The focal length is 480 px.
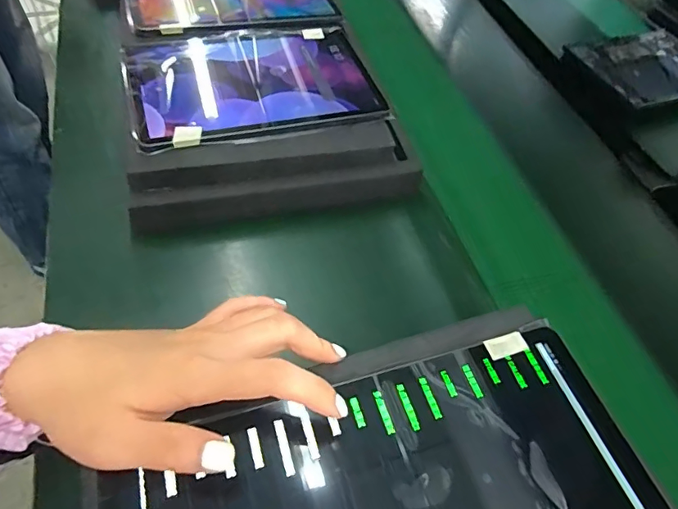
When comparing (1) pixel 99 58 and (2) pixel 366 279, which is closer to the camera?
(2) pixel 366 279

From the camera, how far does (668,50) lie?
78.2 cm

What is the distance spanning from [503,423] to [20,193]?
1.051 metres

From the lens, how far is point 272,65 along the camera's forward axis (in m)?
0.536

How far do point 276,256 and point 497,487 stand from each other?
0.349 meters

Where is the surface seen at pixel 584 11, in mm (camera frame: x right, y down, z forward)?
(560, -554, 1078)

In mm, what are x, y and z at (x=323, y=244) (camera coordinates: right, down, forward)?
(-17, -11, 527)

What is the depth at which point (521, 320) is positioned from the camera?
0.958ft

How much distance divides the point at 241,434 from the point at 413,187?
33.5 centimetres

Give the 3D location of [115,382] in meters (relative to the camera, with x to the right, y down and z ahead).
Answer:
(-0.099, 0.057, 0.216)

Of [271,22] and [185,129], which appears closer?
[185,129]

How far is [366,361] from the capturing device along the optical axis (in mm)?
273

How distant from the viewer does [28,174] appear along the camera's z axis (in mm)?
964

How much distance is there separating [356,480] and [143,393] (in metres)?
0.106

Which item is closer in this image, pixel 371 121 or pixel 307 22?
pixel 371 121

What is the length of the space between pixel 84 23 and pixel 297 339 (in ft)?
2.066

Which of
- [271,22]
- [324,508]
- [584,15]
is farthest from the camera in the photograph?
[584,15]

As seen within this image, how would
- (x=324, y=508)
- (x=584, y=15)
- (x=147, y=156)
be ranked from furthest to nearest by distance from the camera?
1. (x=584, y=15)
2. (x=147, y=156)
3. (x=324, y=508)

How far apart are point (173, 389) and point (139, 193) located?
28.4cm

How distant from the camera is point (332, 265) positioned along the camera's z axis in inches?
20.93

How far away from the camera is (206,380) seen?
213mm

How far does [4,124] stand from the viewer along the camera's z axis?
2.904ft

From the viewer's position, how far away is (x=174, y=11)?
563 mm
